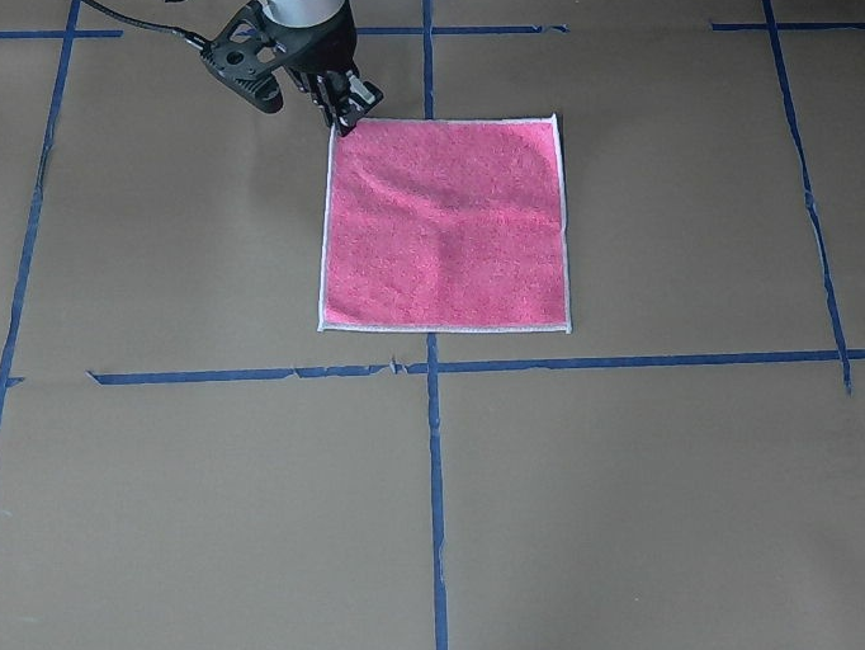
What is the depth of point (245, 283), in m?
0.863
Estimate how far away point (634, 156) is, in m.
0.942
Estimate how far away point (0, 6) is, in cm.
98.3
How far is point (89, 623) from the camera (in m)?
0.731
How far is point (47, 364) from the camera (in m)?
0.820
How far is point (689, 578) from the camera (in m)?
0.769
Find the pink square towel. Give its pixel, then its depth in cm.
(431, 225), 89.0 cm
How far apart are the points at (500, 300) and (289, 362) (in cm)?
21.1
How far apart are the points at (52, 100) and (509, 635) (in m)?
0.713
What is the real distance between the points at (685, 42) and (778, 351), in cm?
37.7
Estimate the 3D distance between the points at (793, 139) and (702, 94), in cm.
11.1
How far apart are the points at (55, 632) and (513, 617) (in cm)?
38.2
